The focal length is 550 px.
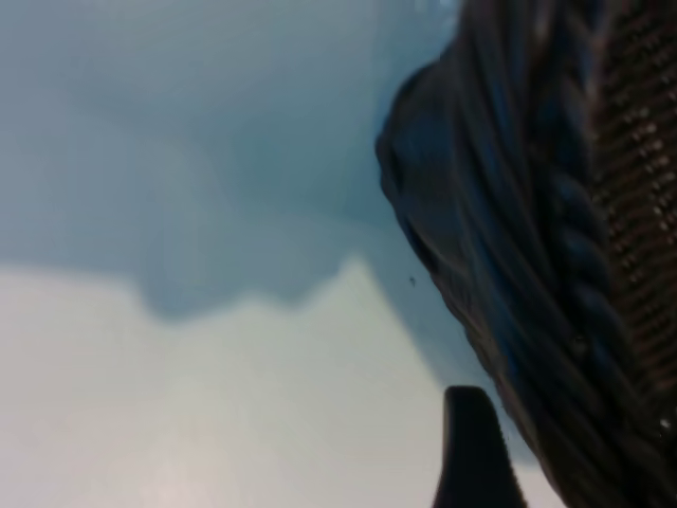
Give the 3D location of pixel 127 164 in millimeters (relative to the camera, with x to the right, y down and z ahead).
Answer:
(-44, -15, 111)

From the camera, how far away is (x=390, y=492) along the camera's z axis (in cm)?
14.4

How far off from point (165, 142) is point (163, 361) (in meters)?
0.047

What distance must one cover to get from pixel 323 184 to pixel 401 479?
3.18 inches

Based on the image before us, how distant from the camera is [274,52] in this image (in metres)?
0.118

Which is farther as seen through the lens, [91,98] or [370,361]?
[370,361]

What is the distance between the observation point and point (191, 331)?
121 mm

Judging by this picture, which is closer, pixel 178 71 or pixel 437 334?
pixel 178 71

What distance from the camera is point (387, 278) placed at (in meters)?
0.137

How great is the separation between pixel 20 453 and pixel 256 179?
0.074 meters

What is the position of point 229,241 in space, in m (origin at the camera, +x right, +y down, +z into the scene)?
(-0.026, 0.000, 0.121)

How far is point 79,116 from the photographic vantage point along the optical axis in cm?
10.7

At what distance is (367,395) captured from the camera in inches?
5.50

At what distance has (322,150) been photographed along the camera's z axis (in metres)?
0.125

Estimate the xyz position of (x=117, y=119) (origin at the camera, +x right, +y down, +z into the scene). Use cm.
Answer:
(-4.5, -2.4, 10.9)

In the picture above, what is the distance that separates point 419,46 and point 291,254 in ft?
0.190

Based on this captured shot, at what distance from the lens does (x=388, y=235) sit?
0.135 meters

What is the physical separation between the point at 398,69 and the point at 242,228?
52 mm

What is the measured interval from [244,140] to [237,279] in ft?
0.102

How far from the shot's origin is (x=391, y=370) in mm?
141
